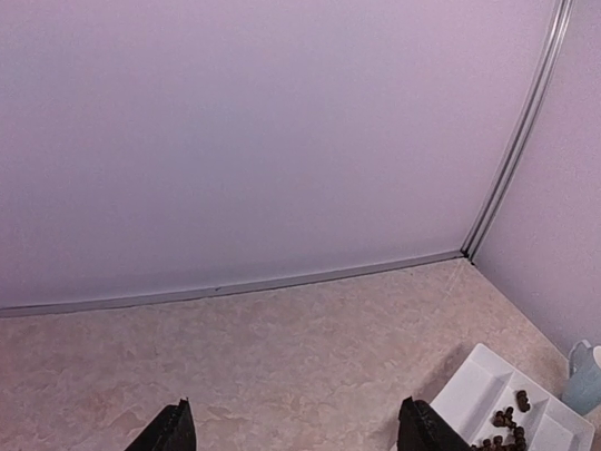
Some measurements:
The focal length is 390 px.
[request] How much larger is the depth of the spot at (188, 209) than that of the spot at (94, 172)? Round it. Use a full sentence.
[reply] The spot at (188, 209) is more remote from the camera than the spot at (94, 172) by 0.10 m.
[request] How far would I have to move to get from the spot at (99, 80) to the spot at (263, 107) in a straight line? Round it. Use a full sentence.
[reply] The direct distance between the spot at (99, 80) and the spot at (263, 107) works out to 0.22 m.
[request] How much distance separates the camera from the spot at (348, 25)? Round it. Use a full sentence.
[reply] From where the picture was taken, the spot at (348, 25) is about 0.49 m away.
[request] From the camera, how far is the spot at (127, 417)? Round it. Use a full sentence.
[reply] The spot at (127, 417) lies at roughly 0.39 m from the camera.
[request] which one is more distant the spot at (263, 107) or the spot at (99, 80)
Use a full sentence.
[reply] Seen from the camera, of the spot at (263, 107) and the spot at (99, 80) the further one is the spot at (263, 107).
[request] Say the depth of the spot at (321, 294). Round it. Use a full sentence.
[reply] In camera coordinates, the spot at (321, 294) has a depth of 0.67 m.
